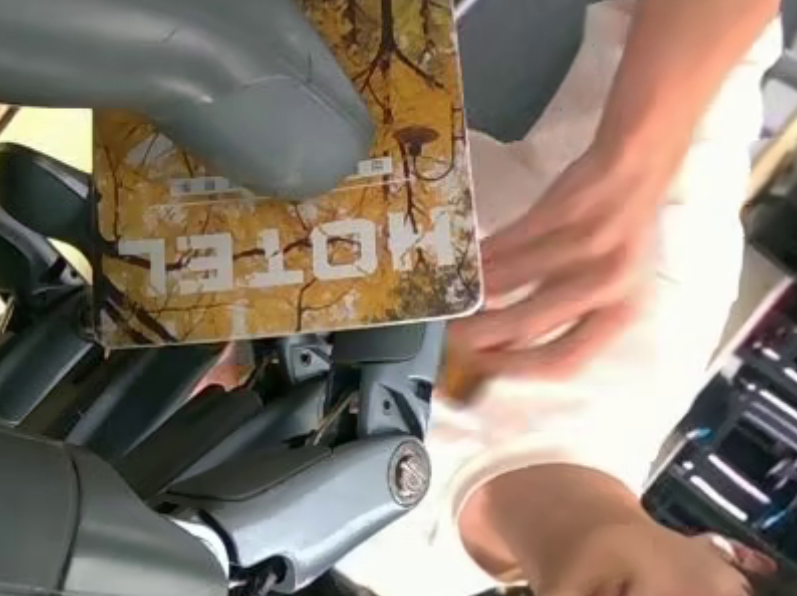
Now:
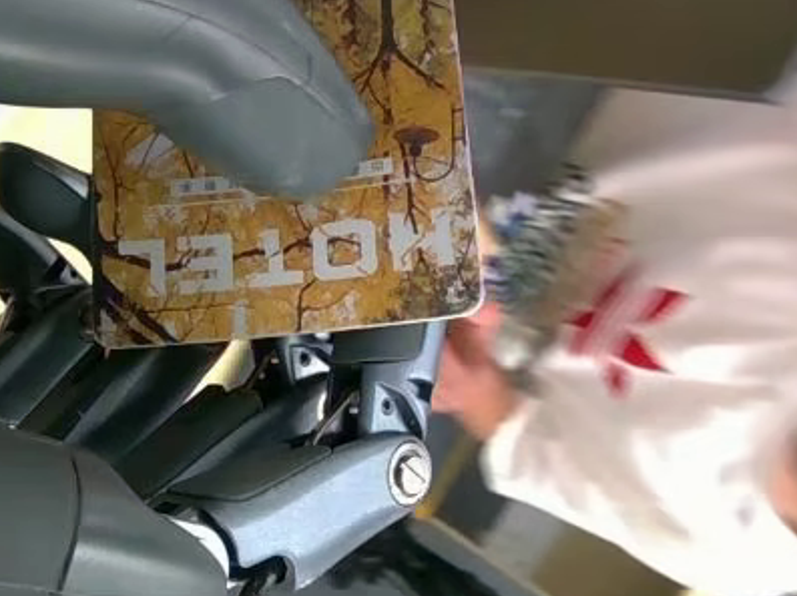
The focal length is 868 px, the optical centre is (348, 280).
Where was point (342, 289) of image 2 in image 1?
moved
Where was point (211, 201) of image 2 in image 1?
moved
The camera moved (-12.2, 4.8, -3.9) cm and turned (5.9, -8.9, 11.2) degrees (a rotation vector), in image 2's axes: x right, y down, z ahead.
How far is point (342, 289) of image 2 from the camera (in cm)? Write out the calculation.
Same point in image 1: it moved, so can't triangulate
Depth by eye ≈ 12.7 cm
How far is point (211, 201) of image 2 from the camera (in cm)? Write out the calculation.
Same point in image 1: it moved, so can't triangulate
Depth by eye ≈ 12.8 cm
